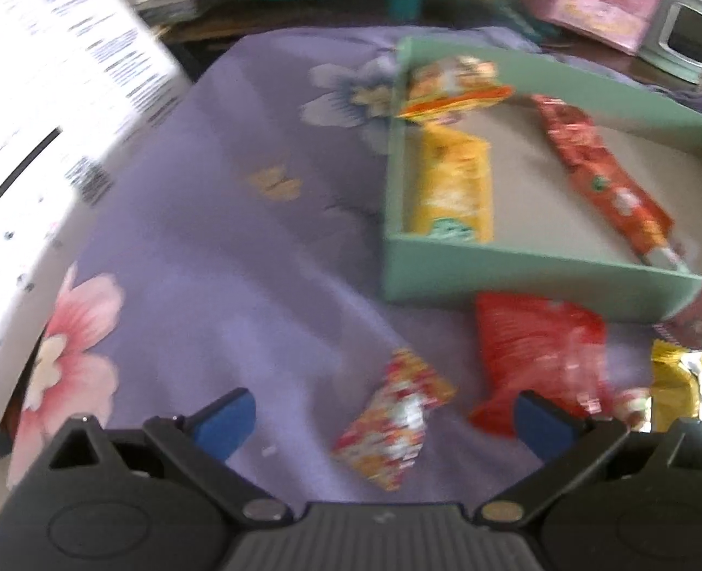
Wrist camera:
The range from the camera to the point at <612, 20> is 40.7 cm.
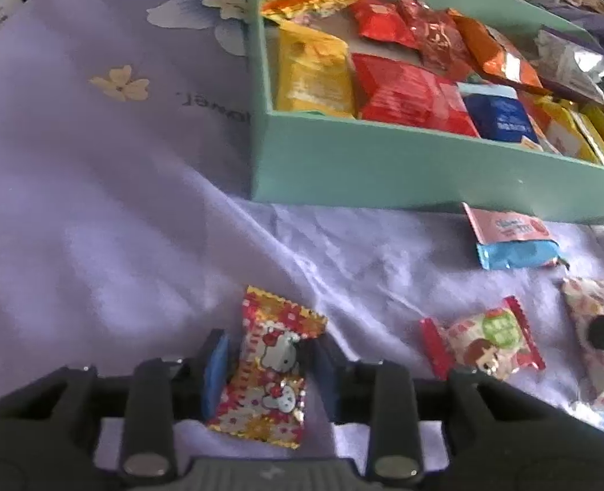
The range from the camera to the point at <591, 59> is 31.5 cm.
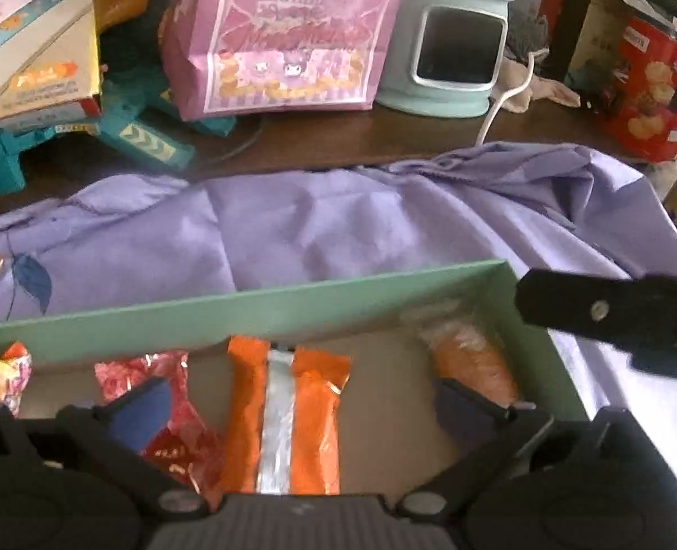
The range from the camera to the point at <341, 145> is 39.3 cm.
